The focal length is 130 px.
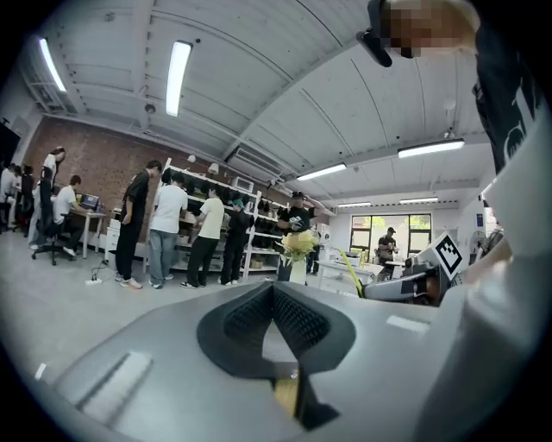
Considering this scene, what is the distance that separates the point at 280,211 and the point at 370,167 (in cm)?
272.5

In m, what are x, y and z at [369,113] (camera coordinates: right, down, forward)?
(1.542, -1.693, 1.444)

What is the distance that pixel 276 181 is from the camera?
3.913 metres

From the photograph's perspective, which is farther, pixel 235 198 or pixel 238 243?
pixel 235 198

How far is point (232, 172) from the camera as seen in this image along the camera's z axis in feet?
11.259

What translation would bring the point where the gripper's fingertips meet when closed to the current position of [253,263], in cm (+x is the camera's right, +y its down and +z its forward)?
(-50.1, 104.7, 296.8)

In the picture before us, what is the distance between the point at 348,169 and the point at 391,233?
2.210 m

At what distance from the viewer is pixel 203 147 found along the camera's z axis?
2961 millimetres

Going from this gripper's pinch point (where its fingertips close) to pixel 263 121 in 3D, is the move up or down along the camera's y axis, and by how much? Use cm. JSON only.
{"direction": "up", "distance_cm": 189.4}

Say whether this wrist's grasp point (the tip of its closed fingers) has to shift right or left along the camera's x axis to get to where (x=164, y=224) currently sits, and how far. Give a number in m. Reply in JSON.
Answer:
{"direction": "left", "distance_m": 1.506}

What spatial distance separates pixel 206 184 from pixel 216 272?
6.216 ft

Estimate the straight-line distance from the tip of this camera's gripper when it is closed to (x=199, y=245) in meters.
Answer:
2.039

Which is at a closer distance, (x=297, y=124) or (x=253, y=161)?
(x=297, y=124)

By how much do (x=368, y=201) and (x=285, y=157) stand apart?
3.749m

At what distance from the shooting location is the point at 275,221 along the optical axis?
3568 millimetres

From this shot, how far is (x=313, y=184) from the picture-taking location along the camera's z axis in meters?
4.393

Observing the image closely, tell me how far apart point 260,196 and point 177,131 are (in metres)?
2.653

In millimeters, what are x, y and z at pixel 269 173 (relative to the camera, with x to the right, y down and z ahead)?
(-102, -1267, 3522)

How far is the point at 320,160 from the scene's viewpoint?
3.038 m

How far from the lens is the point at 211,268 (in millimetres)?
2384

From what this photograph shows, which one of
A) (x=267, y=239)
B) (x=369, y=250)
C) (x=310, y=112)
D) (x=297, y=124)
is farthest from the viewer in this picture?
(x=369, y=250)

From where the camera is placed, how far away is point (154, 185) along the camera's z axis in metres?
2.233

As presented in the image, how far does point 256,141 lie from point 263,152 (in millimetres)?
311

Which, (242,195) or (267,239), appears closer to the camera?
(242,195)

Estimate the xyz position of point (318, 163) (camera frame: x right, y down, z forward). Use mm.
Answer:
(1215, -1484, 3209)

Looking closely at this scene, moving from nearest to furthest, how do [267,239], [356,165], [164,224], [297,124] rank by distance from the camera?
[164,224] < [297,124] < [356,165] < [267,239]

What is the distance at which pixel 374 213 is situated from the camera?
4.874m
